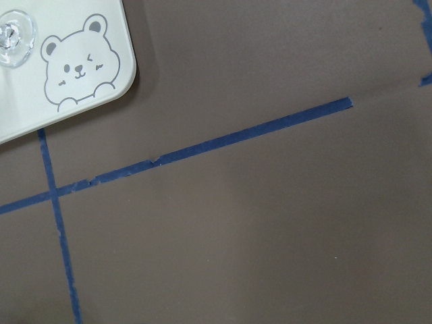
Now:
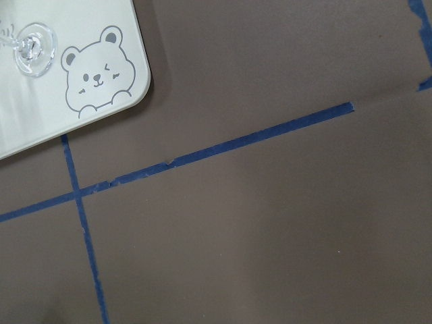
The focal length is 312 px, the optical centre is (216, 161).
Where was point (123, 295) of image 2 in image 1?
[101, 304]
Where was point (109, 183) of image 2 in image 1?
[89, 182]
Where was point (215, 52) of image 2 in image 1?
[206, 44]
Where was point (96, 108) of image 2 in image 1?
[76, 101]
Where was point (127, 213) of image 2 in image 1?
[108, 215]
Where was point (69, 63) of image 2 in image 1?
[49, 53]
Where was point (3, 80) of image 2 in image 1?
out of view
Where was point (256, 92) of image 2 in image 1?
[248, 85]
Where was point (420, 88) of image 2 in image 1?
[423, 83]
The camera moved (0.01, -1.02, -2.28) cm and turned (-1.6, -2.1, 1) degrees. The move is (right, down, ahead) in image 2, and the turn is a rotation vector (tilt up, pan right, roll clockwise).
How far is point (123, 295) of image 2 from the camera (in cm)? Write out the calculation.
Match in image 1: (101, 304)
Lens distortion: small
Without the rotation = (101, 304) rotated by (1.6, 2.1, -1) degrees = (117, 294)
Shift in x = 117 − 123 = -6 px, too small to triangulate
Depth ≈ 36.3 cm
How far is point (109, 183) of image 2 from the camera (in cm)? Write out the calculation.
Match in image 1: (89, 182)
Lens distortion: small
Without the rotation = (89, 182) rotated by (1.6, 2.1, -1) degrees = (103, 175)
Shift in y = 175 − 183 = -8 px, too small to triangulate
Depth ≈ 37.0 cm
